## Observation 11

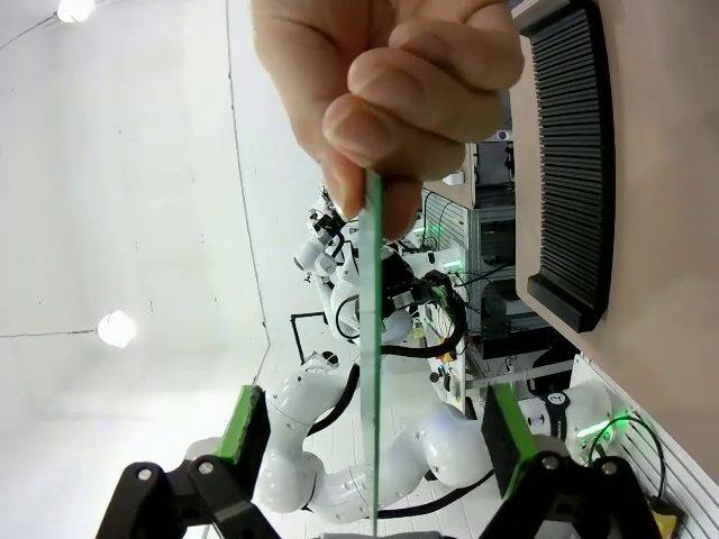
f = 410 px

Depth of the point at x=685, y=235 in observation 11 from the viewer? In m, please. 0.33 m.
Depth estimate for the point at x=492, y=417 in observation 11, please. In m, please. 0.13 m.
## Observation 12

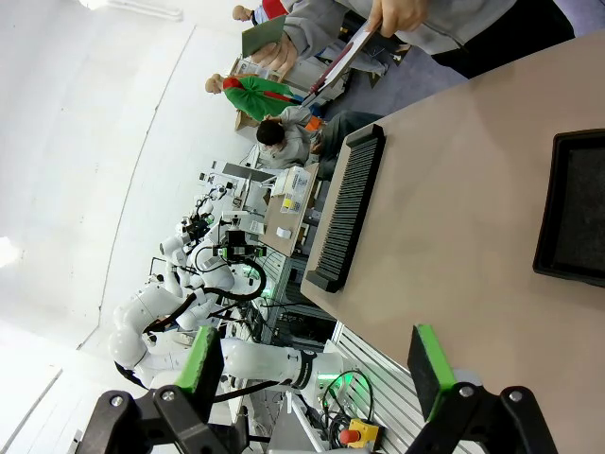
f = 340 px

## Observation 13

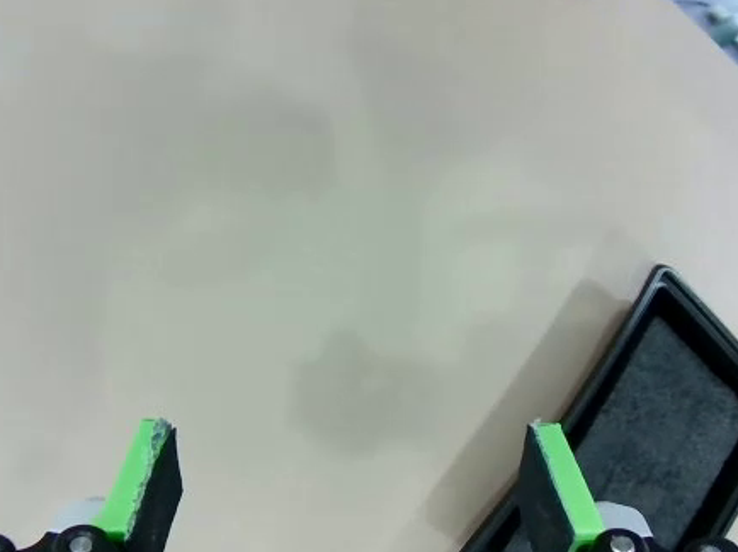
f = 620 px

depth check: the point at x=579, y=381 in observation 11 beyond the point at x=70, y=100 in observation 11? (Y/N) N.
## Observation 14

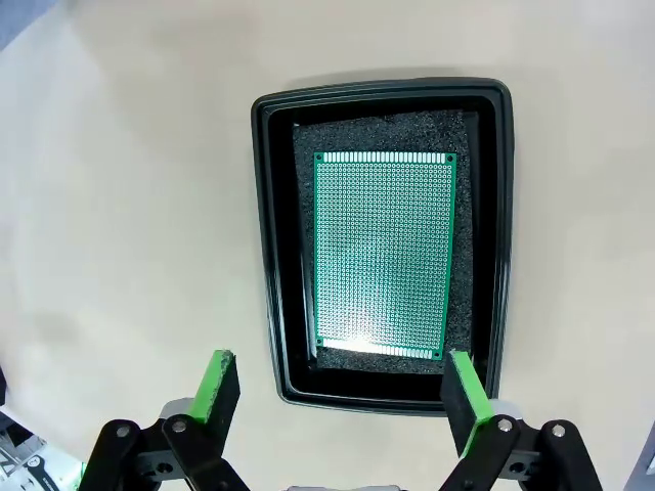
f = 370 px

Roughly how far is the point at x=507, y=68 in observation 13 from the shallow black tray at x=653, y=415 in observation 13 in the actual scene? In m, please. 0.21 m.
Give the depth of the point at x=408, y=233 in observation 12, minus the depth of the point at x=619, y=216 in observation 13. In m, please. 0.37 m.
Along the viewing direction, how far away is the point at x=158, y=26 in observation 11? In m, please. 4.00 m.
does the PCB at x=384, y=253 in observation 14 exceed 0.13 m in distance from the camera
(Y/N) Y.
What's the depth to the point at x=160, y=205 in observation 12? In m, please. 4.96 m.
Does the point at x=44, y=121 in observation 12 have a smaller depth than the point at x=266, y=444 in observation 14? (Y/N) N.
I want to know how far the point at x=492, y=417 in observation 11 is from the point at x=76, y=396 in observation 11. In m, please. 5.45 m.
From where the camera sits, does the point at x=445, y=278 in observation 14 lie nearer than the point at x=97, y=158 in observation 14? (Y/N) Y.
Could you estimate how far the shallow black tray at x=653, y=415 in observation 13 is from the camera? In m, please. 0.30 m.
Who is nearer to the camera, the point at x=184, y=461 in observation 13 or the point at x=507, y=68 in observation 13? The point at x=184, y=461 in observation 13.
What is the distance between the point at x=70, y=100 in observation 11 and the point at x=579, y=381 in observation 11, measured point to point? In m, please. 6.03 m.
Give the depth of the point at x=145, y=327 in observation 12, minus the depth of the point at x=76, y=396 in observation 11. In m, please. -3.08 m.
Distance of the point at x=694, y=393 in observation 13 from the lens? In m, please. 0.31 m.
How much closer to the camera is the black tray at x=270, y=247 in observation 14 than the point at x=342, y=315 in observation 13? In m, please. 0.08 m.
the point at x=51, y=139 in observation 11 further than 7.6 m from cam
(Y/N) N.
